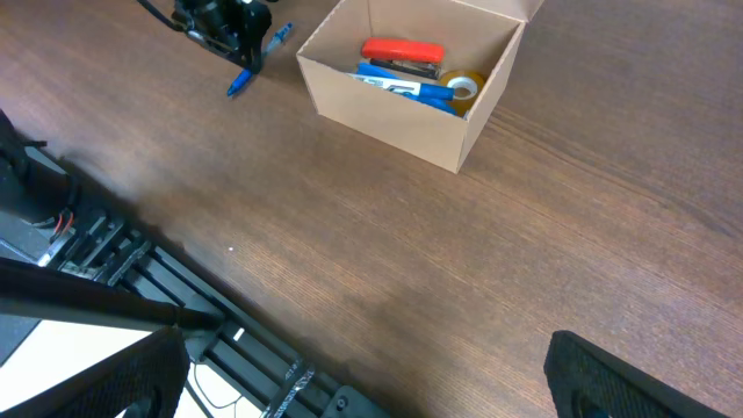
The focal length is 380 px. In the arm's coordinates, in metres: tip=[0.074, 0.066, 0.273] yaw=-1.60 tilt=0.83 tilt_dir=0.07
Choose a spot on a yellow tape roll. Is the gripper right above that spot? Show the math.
Yellow tape roll: at (462, 80)
Spot straight below the gripper: (401, 361)
Error right in the image ≈ 0.082 m
Error up in the image ≈ 0.314 m
Image right, in the arm's axes = (cos(yaw), sin(yaw)) = (cos(-1.60), sin(-1.60)) = (-0.029, -1.000)
Image up, in the arm's axes = (-sin(yaw), cos(yaw)) = (1.000, -0.029)
Move = error right × image right + error up × image up = 0.082 × (-0.029, -1.000) + 0.314 × (1.000, -0.029) = (0.312, -0.091) m
New position = tip + move = (0.074, 0.066) + (0.312, -0.091) = (0.386, -0.025) m
Length of the move = √(0.312² + (-0.091)²) = 0.325 m
Lined up (within 0.02 m)? 0.325 ≥ 0.02, so no
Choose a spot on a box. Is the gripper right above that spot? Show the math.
Box: at (476, 27)
Spot straight below the gripper: (401, 361)
Error right in the image ≈ 0.091 m
Error up in the image ≈ 0.334 m
Image right, in the arm's axes = (cos(yaw), sin(yaw)) = (cos(-1.60), sin(-1.60)) = (-0.029, -1.000)
Image up, in the arm's axes = (-sin(yaw), cos(yaw)) = (1.000, -0.029)
Move = error right × image right + error up × image up = 0.091 × (-0.029, -1.000) + 0.334 × (1.000, -0.029) = (0.331, -0.101) m
New position = tip + move = (0.074, 0.066) + (0.331, -0.101) = (0.405, -0.035) m
Length of the move = √(0.331² + (-0.101)²) = 0.346 m
Lined up (within 0.02 m)? 0.346 ≥ 0.02, so no
